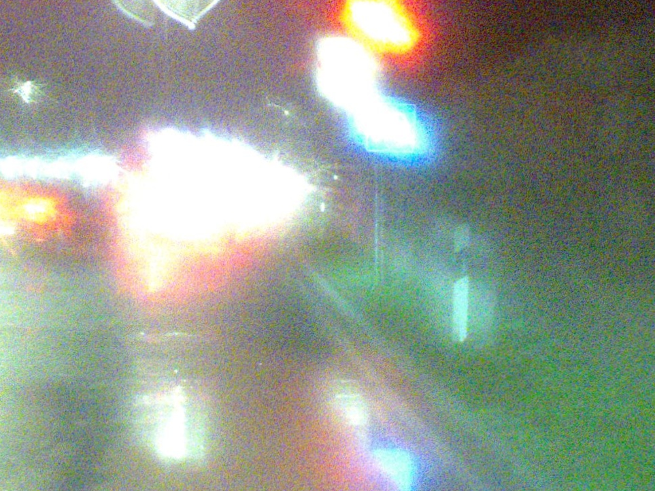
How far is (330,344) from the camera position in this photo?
2875cm

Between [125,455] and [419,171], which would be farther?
[419,171]

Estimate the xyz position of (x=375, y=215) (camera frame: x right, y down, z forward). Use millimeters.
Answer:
(594, -362, 28812)

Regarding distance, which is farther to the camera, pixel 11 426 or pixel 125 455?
pixel 11 426

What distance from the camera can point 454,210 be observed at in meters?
28.8

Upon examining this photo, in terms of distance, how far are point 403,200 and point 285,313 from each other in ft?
6.59

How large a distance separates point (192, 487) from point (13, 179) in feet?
94.6

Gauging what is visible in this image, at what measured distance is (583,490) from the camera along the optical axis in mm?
11222

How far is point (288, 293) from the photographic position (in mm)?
28795

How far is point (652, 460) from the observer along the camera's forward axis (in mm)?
11816

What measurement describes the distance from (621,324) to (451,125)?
12736 millimetres

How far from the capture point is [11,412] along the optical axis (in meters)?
14.8

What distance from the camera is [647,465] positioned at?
11.6m

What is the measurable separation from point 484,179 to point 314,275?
2396mm

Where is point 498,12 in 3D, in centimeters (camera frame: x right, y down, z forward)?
(209, -283, 2864)

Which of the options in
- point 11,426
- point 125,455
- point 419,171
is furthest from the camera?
point 419,171

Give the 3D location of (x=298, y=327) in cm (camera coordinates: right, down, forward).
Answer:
(-35, 100, 2871)

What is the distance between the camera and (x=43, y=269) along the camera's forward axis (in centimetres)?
3999

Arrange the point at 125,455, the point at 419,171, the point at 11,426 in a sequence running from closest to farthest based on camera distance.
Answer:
the point at 125,455, the point at 11,426, the point at 419,171

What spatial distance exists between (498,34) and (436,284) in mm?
3133

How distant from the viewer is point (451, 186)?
94.4 feet

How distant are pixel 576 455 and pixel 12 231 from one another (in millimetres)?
28569
